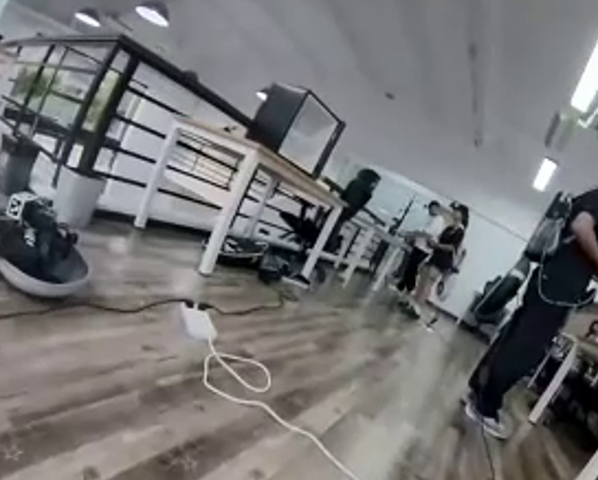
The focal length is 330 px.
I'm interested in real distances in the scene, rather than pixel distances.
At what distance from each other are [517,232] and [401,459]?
5609 mm

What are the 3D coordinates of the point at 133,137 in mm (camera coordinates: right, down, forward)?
(-1138, -721, 2364)

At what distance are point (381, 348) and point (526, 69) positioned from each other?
153.99 inches

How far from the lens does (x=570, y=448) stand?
4.909ft

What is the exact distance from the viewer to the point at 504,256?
16.963 ft

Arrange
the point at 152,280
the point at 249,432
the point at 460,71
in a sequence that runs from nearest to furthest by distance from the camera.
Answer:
1. the point at 249,432
2. the point at 152,280
3. the point at 460,71

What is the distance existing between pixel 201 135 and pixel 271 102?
0.560 m

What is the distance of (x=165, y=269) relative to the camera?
1.780 metres

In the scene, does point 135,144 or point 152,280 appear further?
point 135,144

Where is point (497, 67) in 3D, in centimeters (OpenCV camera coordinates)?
(234.9, -241.1, 377.9)

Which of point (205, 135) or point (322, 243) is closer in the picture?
point (205, 135)

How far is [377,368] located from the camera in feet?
5.438

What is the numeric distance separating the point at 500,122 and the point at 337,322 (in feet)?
15.141

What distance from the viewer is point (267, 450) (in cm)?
75.3

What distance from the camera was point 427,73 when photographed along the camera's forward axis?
4847 millimetres

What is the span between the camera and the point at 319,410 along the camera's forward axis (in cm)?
103.9

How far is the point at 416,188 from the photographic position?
6092mm

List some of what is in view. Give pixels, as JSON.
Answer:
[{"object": "cable", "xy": [291, 423]}]
